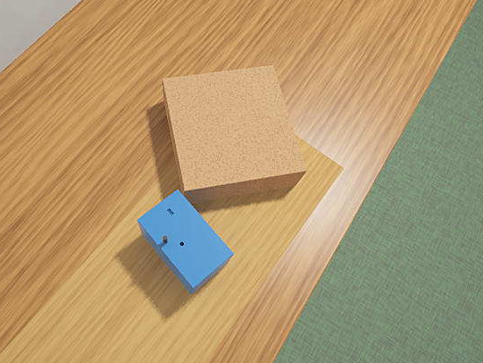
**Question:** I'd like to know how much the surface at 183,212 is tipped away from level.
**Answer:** 0°.

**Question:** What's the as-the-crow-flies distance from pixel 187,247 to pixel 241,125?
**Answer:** 20.1 centimeters.

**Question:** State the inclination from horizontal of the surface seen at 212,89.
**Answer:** 0°.

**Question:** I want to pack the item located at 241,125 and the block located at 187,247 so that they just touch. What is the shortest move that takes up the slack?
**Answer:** 0.9 centimeters.

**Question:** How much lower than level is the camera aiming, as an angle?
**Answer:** 65°.

